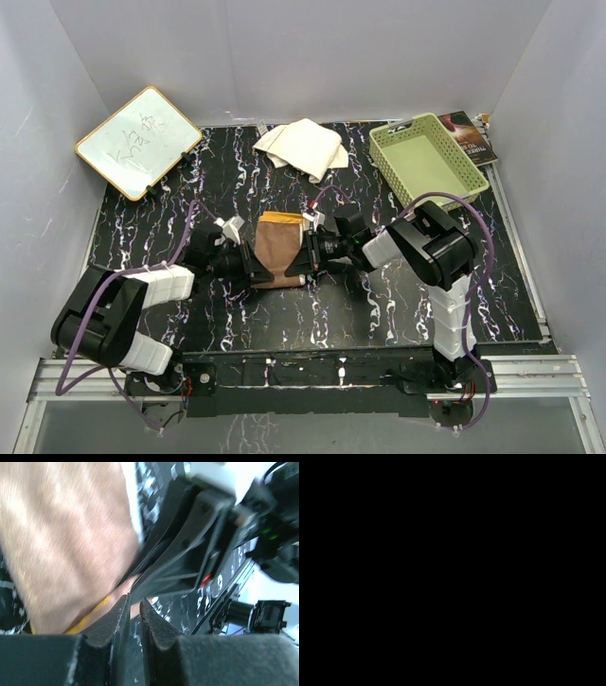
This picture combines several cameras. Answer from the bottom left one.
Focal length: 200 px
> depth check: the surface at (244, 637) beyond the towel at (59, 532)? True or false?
false
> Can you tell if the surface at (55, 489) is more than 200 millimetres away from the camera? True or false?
false
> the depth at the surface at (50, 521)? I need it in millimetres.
137 millimetres
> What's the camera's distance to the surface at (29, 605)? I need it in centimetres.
13.5 centimetres
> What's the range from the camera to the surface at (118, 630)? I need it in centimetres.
8.7 centimetres
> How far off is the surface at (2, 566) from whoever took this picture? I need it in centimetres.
12.2 centimetres
